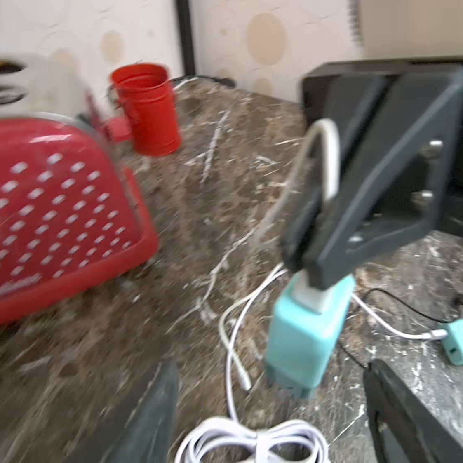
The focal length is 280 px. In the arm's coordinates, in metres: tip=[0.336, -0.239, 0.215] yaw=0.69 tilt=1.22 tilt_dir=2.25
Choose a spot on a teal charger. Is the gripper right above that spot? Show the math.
Teal charger: pixel (300, 345)
Where the gripper would land: (258, 442)
Gap right in the picture ~ 0.012 m
Gap up in the picture ~ 0.010 m
Picture right, in the arm's axes = (cos(yaw), sin(yaw)) = (cos(0.69), sin(0.69)) = (0.771, 0.637)
Picture up, in the arm's axes = (-sin(yaw), cos(yaw)) = (-0.637, 0.771)
Move = gap right * picture right + gap up * picture up = 0.012 * (0.771, 0.637) + 0.010 * (-0.637, 0.771) = (0.003, 0.015) m
New position = tip + move = (0.336, -0.239) + (0.003, 0.015) = (0.339, -0.224) m
Length of the move = sqrt(0.003**2 + 0.015**2) = 0.015 m
Lined up (within 0.02 m)? 0.015 < 0.02, so yes
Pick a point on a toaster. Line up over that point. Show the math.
Toaster: pixel (4, 224)
Where the gripper would land: (258, 442)
Gap right in the picture ~ -0.219 m
Gap up in the picture ~ 0.125 m
Picture right, in the arm's axes = (cos(yaw), sin(yaw)) = (cos(0.69), sin(0.69)) = (0.771, 0.637)
Picture up, in the arm's axes = (-sin(yaw), cos(yaw)) = (-0.637, 0.771)
Move = gap right * picture right + gap up * picture up = -0.219 * (0.771, 0.637) + 0.125 * (-0.637, 0.771) = (-0.248, -0.043) m
New position = tip + move = (0.336, -0.239) + (-0.248, -0.043) = (0.088, -0.282) m
Length of the move = sqrt((-0.248)**2 + (-0.043)**2) = 0.252 m
Lined up to begin with (within 0.02 m)? 0.252 >= 0.02, so no
